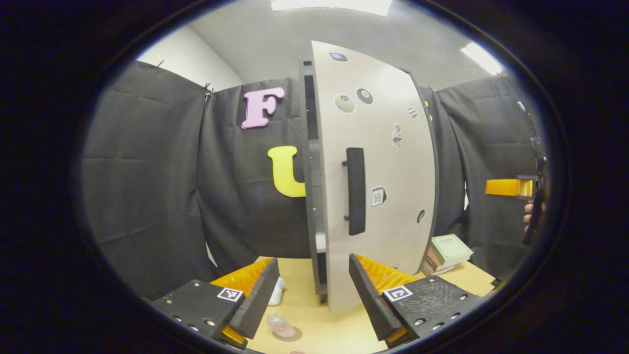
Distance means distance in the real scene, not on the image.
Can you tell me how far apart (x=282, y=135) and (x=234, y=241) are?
2.655 feet

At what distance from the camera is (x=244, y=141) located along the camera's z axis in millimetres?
860

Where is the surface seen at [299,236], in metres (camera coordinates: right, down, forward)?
(-0.083, 0.370, 0.858)

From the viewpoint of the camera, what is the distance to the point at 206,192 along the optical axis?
0.805 meters

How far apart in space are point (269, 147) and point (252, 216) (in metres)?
0.471

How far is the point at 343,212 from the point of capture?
0.358 m

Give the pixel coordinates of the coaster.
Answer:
(298,334)

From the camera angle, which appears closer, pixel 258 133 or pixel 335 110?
pixel 335 110

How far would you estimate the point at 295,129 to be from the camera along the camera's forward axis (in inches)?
34.23

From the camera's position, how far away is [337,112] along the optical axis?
1.132 feet

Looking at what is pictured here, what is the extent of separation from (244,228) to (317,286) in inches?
24.88

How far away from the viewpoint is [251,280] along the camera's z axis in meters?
0.092

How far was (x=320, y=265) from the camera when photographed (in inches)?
15.52

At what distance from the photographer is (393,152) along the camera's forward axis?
15.33 inches

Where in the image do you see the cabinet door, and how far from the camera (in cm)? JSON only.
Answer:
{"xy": [383, 162], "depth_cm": 38.1}

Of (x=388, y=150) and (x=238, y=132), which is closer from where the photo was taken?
(x=388, y=150)

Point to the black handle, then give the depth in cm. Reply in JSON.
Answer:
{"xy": [355, 191], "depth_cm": 34.2}

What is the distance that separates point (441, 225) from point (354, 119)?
1.026 metres

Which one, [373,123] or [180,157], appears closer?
[373,123]

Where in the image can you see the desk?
[339, 329]

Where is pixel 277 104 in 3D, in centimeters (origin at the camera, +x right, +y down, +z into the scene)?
(-22.8, -54.7, 87.3)
